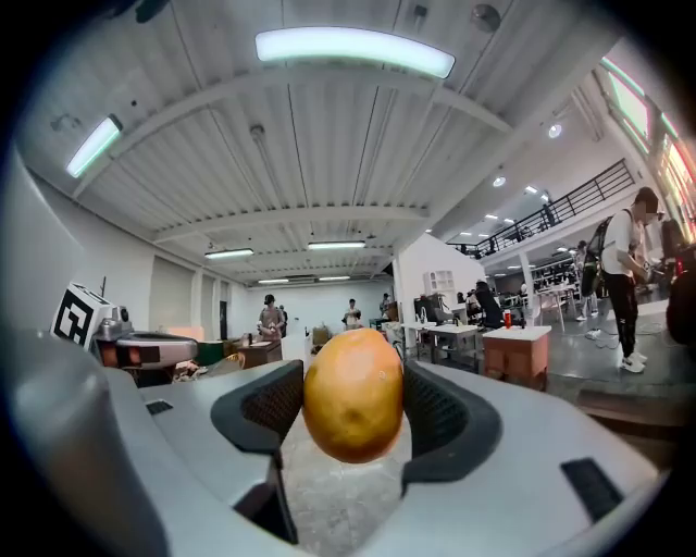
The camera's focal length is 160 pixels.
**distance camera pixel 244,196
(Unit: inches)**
80.5

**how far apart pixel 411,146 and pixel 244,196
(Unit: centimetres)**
236.4

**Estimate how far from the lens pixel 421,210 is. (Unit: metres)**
2.826

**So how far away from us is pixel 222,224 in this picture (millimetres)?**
2367

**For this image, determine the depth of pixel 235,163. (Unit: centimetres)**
145.4

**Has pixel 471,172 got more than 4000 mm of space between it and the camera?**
no

